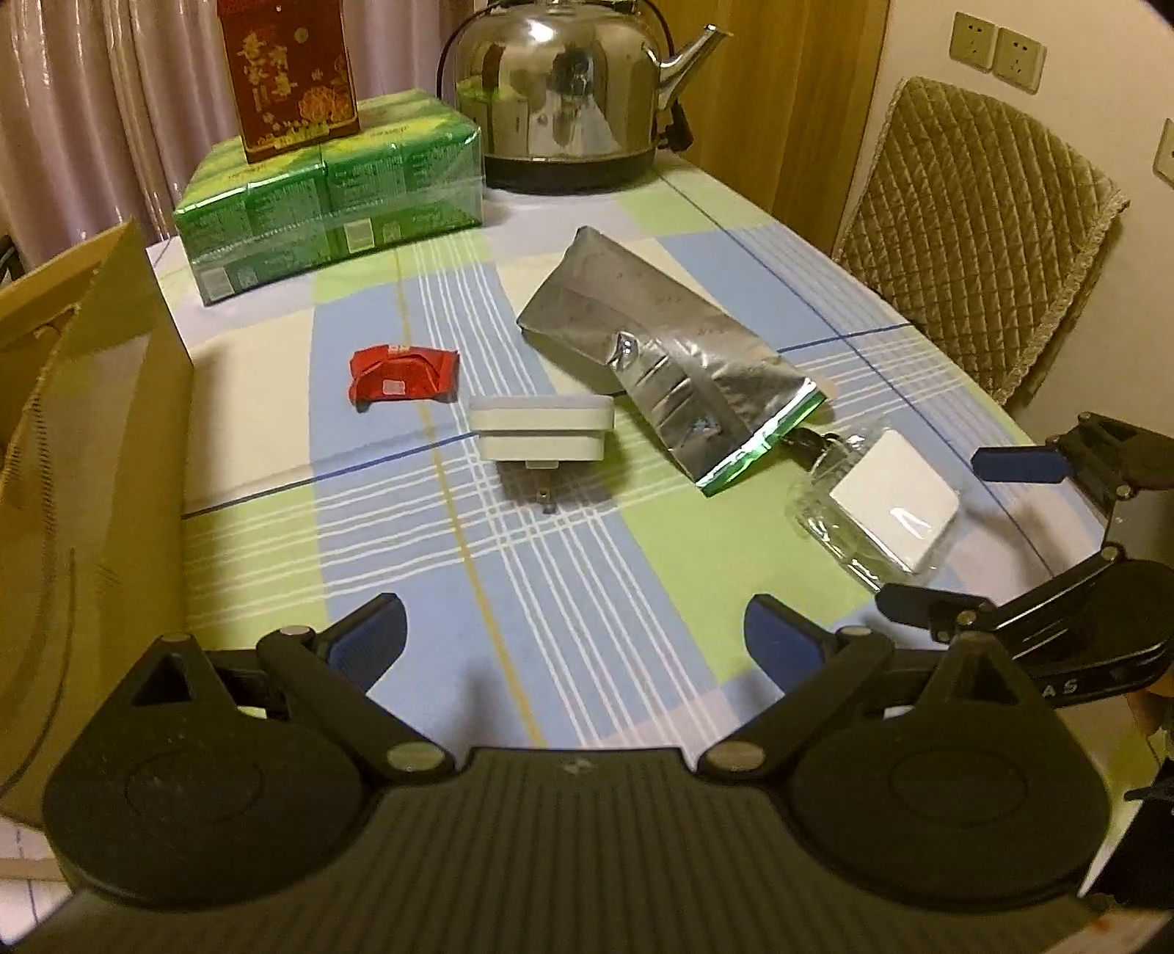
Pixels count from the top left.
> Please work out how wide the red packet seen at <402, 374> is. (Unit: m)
0.032 m
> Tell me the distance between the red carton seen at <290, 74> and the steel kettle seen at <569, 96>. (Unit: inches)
10.4 in
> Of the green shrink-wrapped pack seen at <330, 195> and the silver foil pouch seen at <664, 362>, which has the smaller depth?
the silver foil pouch
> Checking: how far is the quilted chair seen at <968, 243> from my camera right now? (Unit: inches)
24.2 in
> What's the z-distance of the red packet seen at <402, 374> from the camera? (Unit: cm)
30.2 cm
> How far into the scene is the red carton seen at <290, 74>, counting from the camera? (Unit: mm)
313 mm
